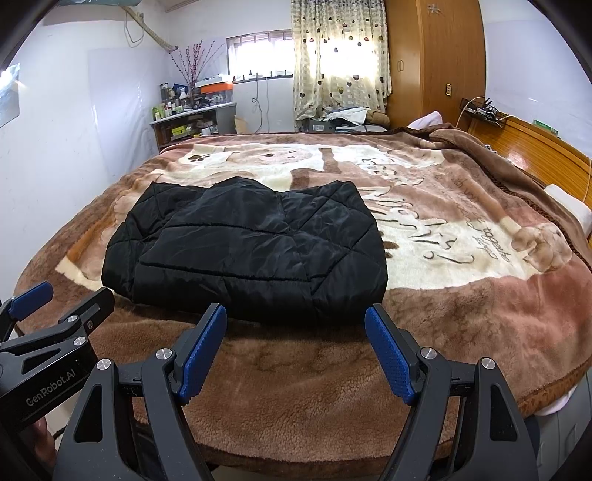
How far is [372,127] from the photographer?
167.6 cm

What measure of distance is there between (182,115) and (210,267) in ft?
6.528

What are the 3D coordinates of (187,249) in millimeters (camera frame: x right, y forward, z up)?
(-164, 326, 0)

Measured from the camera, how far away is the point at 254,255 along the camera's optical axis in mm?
315

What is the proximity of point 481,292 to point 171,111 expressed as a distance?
2.474 m

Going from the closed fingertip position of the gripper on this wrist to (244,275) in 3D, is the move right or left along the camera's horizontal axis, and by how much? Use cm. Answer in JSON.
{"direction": "left", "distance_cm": 6.8}

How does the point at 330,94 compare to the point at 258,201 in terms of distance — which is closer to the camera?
the point at 258,201

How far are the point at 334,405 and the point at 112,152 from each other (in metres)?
1.994

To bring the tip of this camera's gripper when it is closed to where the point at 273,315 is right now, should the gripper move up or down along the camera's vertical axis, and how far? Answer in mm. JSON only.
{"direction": "down", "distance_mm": 54}

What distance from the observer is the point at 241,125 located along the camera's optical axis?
1934 mm

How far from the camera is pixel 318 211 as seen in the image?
373 mm

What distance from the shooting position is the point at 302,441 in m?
0.184

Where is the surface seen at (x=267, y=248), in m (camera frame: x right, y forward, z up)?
(-0.038, 0.323, 0.000)

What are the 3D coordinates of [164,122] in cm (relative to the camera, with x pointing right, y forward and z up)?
(-122.6, 165.7, 120.1)

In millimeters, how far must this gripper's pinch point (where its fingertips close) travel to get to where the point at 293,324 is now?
203

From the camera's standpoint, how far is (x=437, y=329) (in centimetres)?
30.3

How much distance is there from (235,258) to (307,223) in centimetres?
12.7

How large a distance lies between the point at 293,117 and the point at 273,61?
0.650 m

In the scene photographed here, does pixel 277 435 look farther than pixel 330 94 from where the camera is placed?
No

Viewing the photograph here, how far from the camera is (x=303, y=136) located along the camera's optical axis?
1.229m

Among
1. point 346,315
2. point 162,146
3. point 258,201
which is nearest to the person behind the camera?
point 346,315

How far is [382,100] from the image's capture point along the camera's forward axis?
65.67 inches

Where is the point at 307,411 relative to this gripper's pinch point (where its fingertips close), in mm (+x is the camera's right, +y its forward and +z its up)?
(15, 83, -151)

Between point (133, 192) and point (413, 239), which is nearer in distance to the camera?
point (413, 239)

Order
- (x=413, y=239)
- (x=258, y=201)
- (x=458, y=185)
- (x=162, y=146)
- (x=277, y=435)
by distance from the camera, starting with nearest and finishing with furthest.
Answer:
(x=277, y=435) < (x=258, y=201) < (x=413, y=239) < (x=458, y=185) < (x=162, y=146)

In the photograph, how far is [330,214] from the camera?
1.182ft

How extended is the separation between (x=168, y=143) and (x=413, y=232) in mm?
2189
